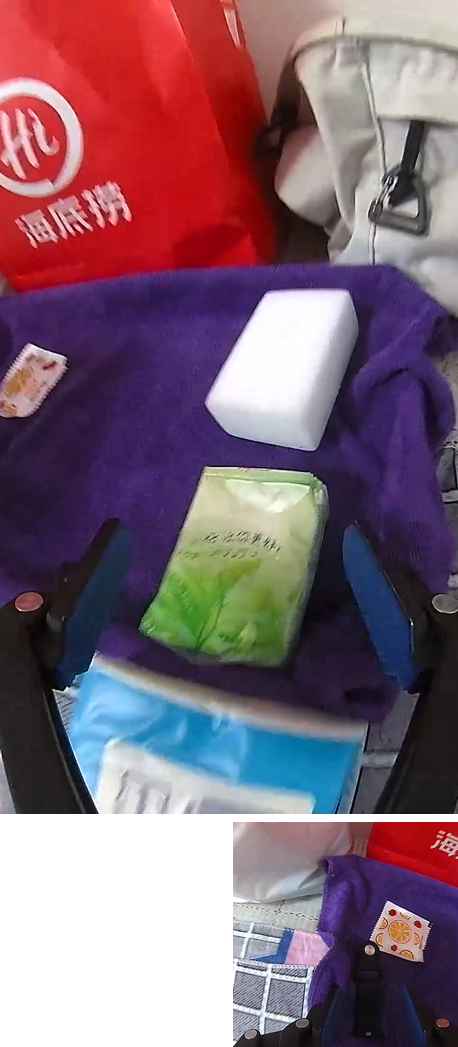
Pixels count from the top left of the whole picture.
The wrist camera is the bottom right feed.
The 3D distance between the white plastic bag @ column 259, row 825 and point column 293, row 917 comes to 11.5 cm.
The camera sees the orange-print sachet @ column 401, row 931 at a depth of 18.9 cm.
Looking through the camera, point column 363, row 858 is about 19.1 cm away.
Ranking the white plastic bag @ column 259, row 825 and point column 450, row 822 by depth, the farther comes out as point column 450, row 822.
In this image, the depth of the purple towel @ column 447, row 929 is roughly 20.0 cm.
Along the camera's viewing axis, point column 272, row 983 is 15.8 cm out.
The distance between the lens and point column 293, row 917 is 19.2 cm.
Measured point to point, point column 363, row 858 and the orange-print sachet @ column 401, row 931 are 9.4 cm apart.
